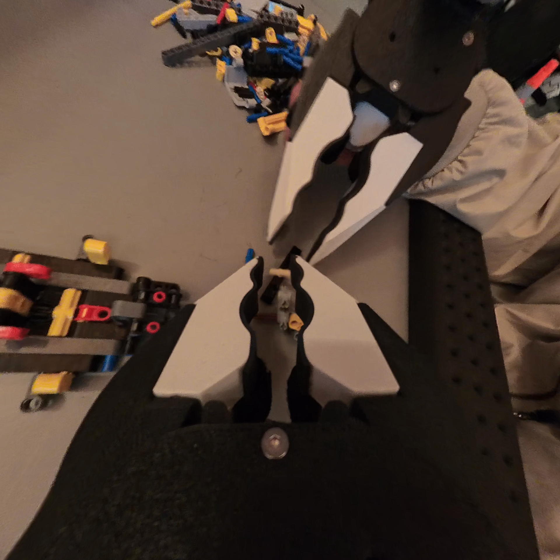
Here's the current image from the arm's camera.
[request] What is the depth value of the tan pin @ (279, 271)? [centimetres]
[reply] The camera is 16.4 cm from the tan pin @ (279, 271).
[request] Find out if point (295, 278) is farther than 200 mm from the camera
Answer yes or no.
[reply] no
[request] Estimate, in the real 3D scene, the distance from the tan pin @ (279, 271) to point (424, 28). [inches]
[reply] About 6.1 in.
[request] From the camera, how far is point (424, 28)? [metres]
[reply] It's about 0.126 m away.
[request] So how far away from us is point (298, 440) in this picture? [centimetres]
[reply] I'd say 5.0 cm.
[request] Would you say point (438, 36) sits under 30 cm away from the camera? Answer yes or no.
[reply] yes
